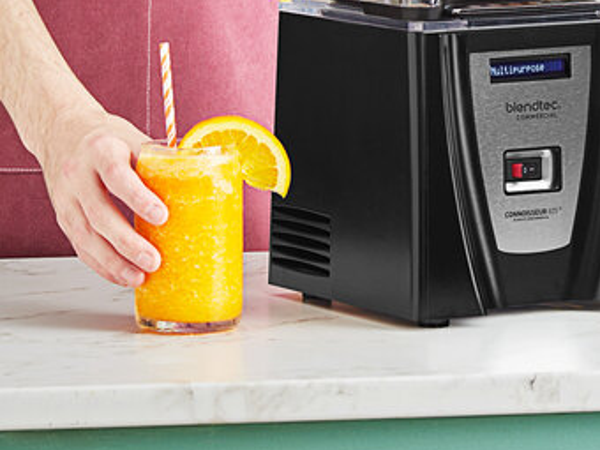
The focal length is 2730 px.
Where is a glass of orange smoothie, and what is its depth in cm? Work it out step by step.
Position in the image: (193, 240)
Edge pixels: (191, 332), (195, 149)
Apparent size = √((195 − 191)² + (332 − 149)²) = 183 px
Physical size ≈ 12.0 cm
Depth = focal length × physical size ÷ apparent size = 2730 × 12.0 ÷ 183 = 179.0 cm
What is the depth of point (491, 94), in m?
1.834
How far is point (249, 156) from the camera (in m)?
1.840
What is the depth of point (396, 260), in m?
1.818
